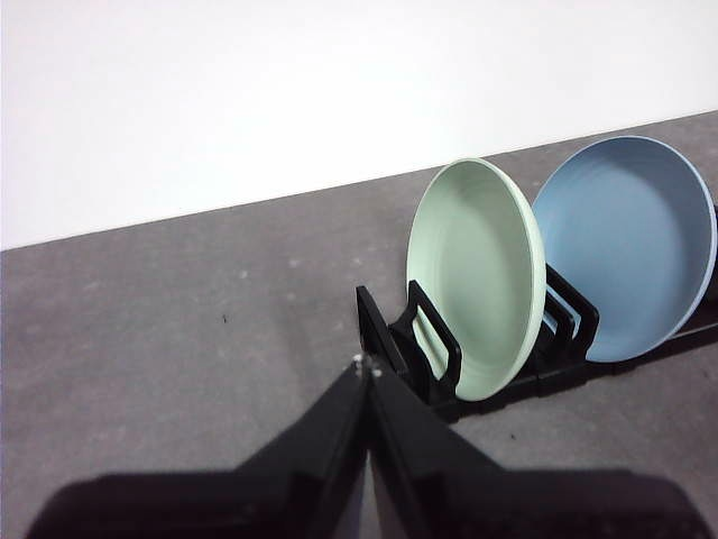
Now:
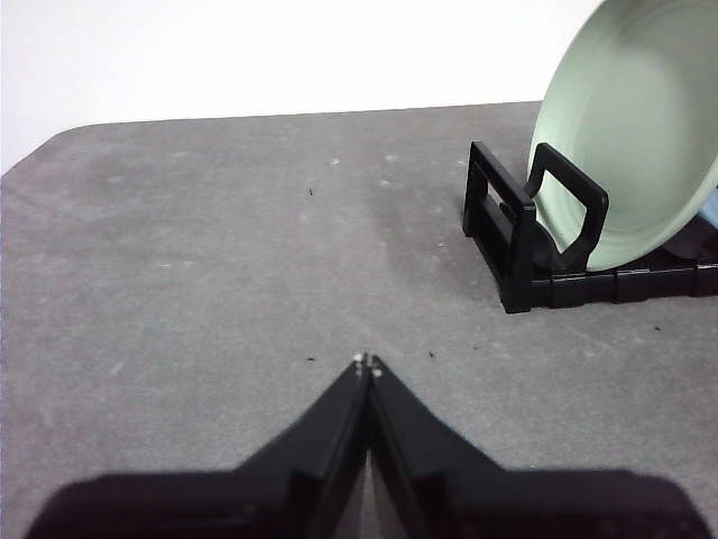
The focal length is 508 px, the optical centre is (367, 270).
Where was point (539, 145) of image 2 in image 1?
[410, 281]
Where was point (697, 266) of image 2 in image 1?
[538, 376]
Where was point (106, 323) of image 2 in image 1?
hidden
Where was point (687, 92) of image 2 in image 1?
[509, 256]
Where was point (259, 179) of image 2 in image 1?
[174, 308]
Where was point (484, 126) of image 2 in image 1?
[374, 209]
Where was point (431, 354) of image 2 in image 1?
hidden
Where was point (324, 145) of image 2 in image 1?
[231, 253]
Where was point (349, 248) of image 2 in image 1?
[265, 386]
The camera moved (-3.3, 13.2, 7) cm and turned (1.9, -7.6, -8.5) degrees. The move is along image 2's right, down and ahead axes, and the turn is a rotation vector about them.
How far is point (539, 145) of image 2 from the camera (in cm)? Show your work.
Match in image 1: (410, 281)
Lens distortion: small
With the camera's turn undone = (410, 281) rotated by (-1.9, 7.6, 8.5) degrees = (475, 310)
Disparity in y = 310 − 145 = 165 px
Pixels from centre = 310 − 270 = 40 px
Depth = (focal length × move down − pixels from centre × move ahead) ÷ disparity = (508 × 13.2 − 40 × 7) ÷ 165 = (6705.6 − 280) ÷ 165 = 6425.6 ÷ 165 = 38.9 cm
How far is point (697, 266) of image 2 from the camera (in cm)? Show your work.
Match in image 1: (538, 376)
Lens distortion: small
With the camera's turn undone = (538, 376) rotated by (-1.9, 7.6, 8.5) degrees = (598, 431)
Disparity in y = 431 − 266 = 165 px
Pixels from centre = 431 − 270 = 161 px
Depth = (focal length × move down − pixels from centre × move ahead) ÷ disparity = (508 × 13.2 − 161 × 7) ÷ 165 = (6705.6 − 1127) ÷ 165 = 5578.6 ÷ 165 = 33.8 cm
